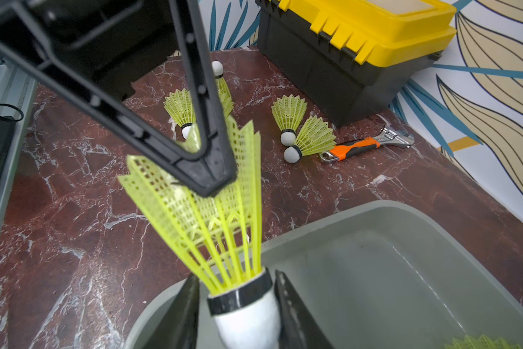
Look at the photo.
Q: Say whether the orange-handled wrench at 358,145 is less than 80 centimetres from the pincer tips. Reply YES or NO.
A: YES
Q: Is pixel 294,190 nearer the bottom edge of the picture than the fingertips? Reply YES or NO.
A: NO
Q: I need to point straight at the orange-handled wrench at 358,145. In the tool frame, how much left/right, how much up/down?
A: 21.8 centimetres right / 4.5 centimetres down
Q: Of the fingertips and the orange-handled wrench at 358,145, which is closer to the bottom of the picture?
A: the fingertips
